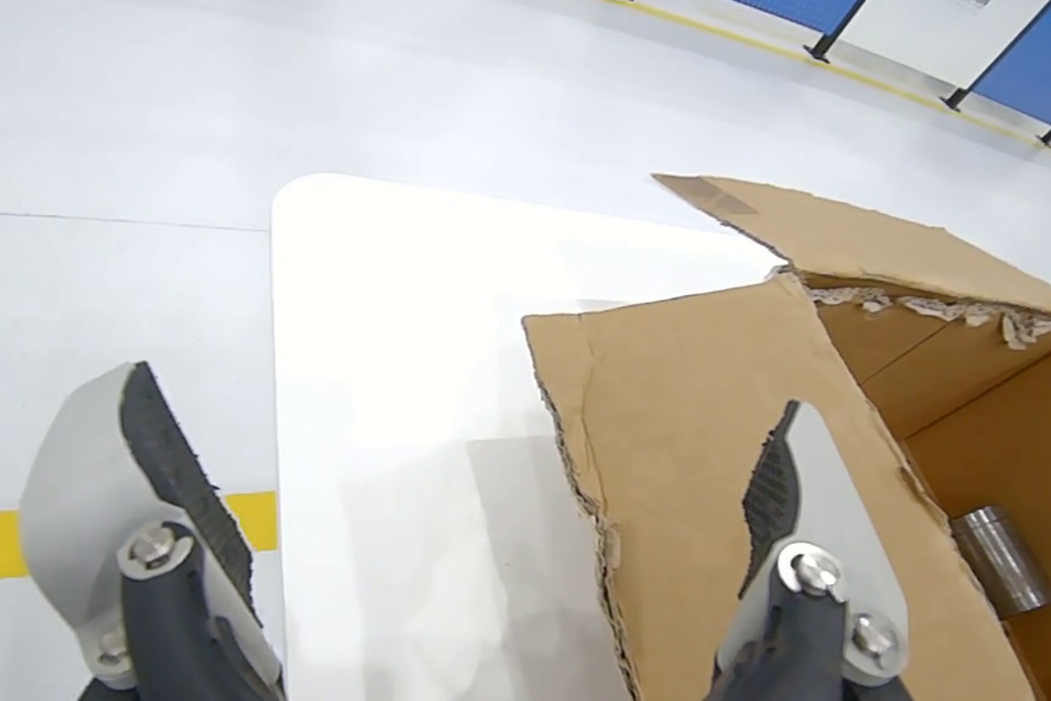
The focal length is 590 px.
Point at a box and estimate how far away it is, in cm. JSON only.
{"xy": [960, 383], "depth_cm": 40.5}
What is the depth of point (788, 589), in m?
0.082
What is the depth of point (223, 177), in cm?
129.1
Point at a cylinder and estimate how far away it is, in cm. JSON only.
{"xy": [987, 536], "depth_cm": 38.7}
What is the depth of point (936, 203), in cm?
293.7
